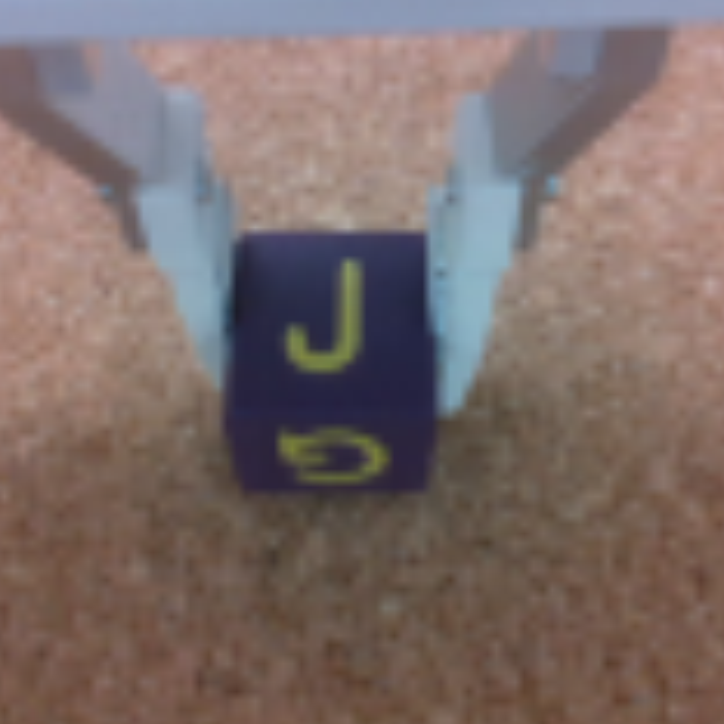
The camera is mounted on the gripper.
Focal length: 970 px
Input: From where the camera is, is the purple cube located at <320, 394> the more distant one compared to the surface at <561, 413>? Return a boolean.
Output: false
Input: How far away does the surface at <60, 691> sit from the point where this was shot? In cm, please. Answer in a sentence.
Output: From the lens, the surface at <60, 691> is about 17.0 centimeters away.
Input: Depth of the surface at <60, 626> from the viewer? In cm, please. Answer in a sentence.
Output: Seen from the camera, the surface at <60, 626> lies at a depth of 17.6 centimeters.
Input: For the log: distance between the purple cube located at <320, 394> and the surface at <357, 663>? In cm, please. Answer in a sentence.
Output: The surface at <357, 663> lies at a distance from the purple cube located at <320, 394> of about 4.8 centimeters.
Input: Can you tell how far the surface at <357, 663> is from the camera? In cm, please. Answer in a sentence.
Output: The estimated depth of the surface at <357, 663> from the camera is 17.3 centimeters.
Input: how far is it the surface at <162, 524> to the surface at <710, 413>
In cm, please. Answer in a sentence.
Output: The distance from the surface at <162, 524> to the surface at <710, 413> is 11.1 centimeters.
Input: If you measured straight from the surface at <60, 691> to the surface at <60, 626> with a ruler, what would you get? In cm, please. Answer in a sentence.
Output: As the crow flies, the surface at <60, 691> to the surface at <60, 626> is 1.1 centimeters.
